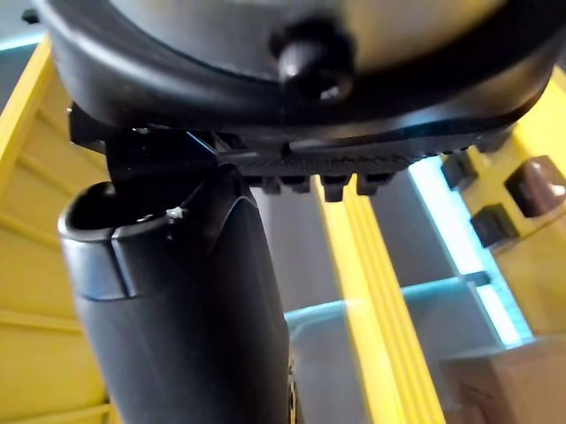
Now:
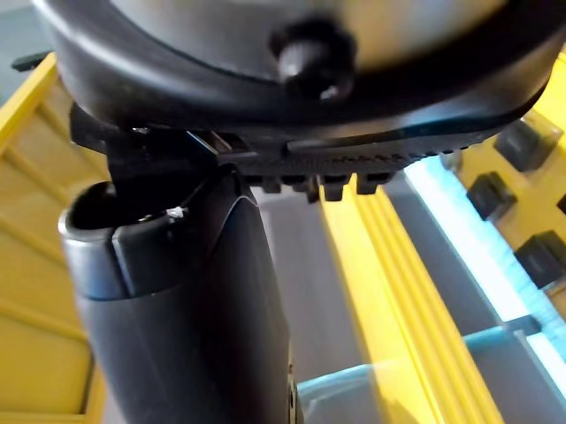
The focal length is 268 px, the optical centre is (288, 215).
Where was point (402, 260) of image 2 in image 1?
[352, 206]
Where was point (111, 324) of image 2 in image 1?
on the gripper
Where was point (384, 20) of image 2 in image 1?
moved
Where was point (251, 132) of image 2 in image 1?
on the gripper
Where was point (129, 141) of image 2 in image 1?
on the gripper
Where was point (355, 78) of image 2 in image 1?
on the gripper
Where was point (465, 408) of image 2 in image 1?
[375, 289]
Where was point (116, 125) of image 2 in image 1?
on the gripper
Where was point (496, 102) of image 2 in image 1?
on the gripper
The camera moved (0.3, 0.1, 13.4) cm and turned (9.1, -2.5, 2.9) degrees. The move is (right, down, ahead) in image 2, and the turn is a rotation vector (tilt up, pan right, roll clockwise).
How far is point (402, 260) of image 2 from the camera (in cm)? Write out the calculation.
Match in image 1: (352, 206)
Lens distortion: small
Corrected for the turn = (352, 206) rotated by (-9.1, 2.5, -2.9) degrees = (366, 245)
Parallax in x = 366 − 402 = -36 px
Pixels from centre = 366 − 288 = 78 px
Depth = (focal length × move right − pixels from centre × move ahead) ÷ parallax = (268 × 0.3 − 78 × 13.4) ÷ (-36) = (80.4 − 1045.2) ÷ (-36) = -964.8 ÷ (-36) = 26.8 cm
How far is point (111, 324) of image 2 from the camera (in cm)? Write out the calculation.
Match in image 1: it moves with the camera, so can't triangulate
Depth by eye ≈ 4.9 cm
